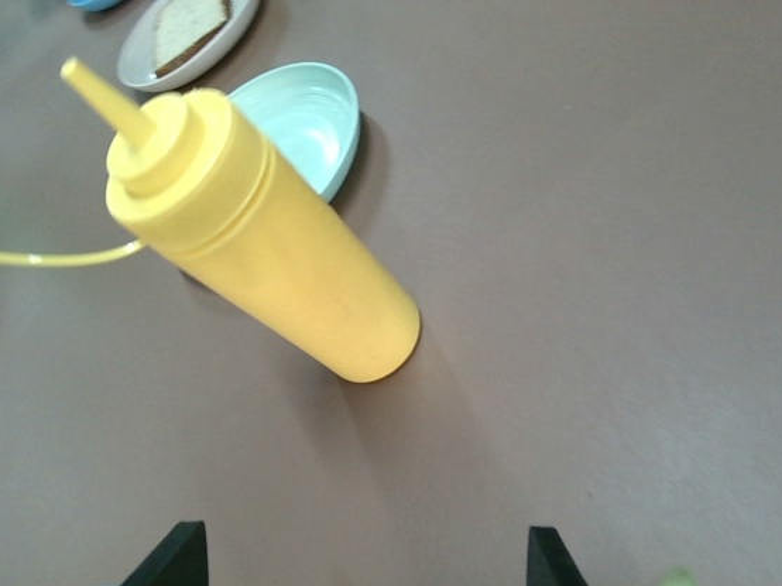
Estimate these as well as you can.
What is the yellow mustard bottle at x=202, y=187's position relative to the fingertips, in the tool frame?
left 0.058 meters / up 0.109 meters / forward 0.032 meters
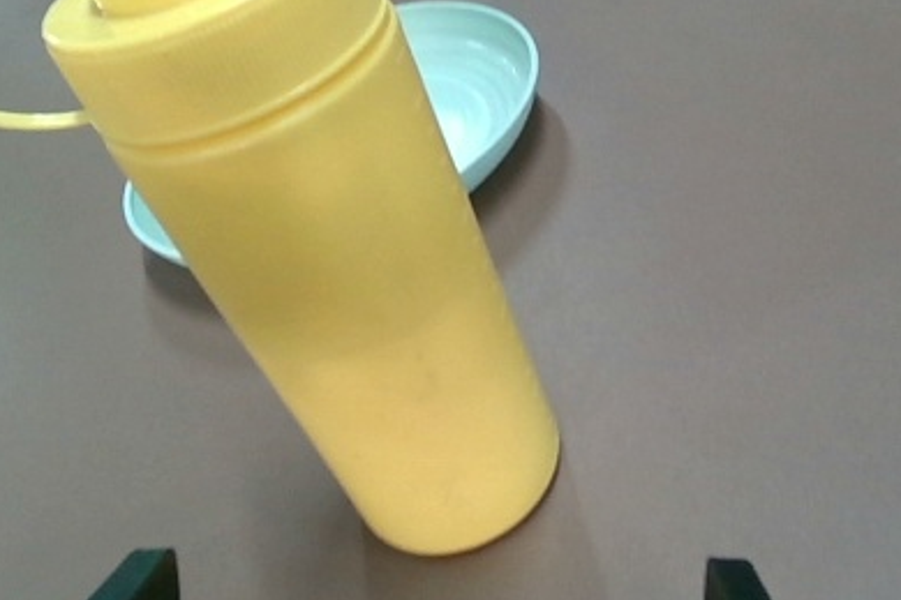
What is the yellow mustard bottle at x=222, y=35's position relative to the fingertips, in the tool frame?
left 0.035 meters / up 0.096 meters / back 0.009 meters
